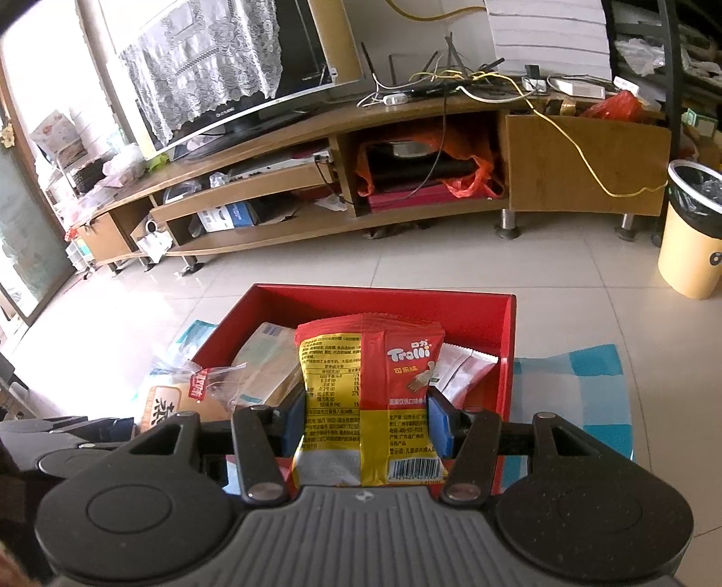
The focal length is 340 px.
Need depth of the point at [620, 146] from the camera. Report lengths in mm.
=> Roughly 501 millimeters.
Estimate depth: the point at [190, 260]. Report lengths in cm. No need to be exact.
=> Roughly 116 centimeters.
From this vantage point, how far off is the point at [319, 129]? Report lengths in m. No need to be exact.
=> Roughly 0.71 meters.
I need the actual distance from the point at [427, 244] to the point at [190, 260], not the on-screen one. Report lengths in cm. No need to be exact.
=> Roughly 88 centimeters.
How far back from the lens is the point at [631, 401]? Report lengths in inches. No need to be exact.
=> Roughly 18 inches.
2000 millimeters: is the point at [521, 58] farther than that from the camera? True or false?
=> False.
